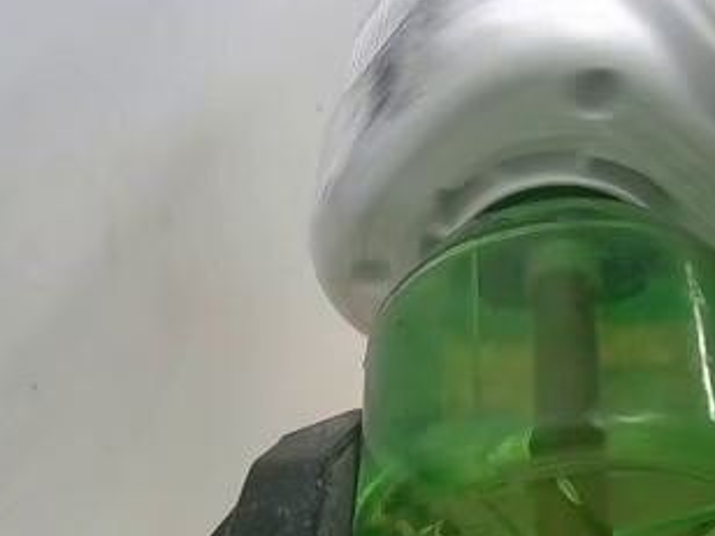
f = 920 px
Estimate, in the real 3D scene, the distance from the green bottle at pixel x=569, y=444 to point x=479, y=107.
roughly 3.5 centimeters

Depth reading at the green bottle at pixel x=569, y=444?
roughly 6.8 centimeters

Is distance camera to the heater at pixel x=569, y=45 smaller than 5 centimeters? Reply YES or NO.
NO

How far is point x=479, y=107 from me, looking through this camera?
roughly 8.8 centimeters

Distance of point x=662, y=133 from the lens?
roughly 8.6 centimeters

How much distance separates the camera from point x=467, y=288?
roughly 8.1 centimeters

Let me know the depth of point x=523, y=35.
roughly 8.6 centimeters

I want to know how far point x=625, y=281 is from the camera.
roughly 7.7 centimeters

